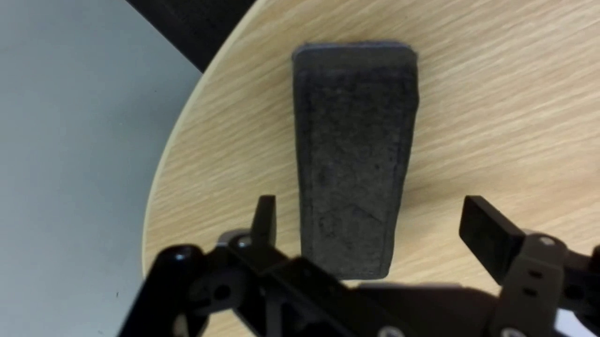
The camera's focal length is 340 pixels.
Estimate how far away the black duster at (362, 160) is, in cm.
15.2
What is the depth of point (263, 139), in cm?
17.3
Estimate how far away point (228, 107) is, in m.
0.16
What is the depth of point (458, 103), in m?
0.16
